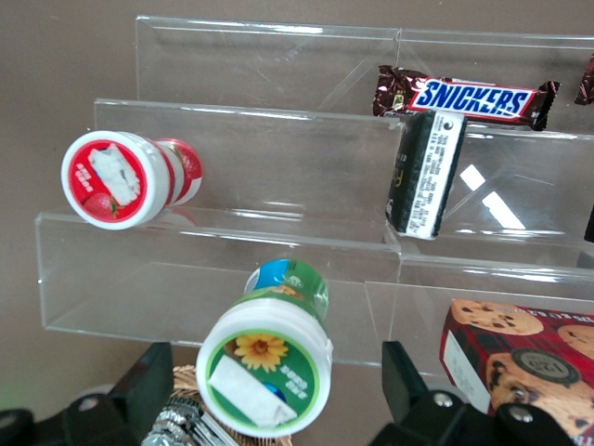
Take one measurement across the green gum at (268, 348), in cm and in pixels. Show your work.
True span ≈ 5.3 cm
Edge pixels: (200, 348), (332, 348)
Span in pixels = 332 − 200 = 132 px
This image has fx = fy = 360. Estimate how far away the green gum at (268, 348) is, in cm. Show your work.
Distance from the camera = focal length × true span / span in pixels = 360 × 5.3 / 132 = 14.5 cm
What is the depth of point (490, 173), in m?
0.326
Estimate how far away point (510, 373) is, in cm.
14.4
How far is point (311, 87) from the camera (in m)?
0.338
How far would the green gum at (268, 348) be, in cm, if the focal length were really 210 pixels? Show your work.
Distance from the camera = focal length × true span / span in pixels = 210 × 5.3 / 132 = 8.4 cm
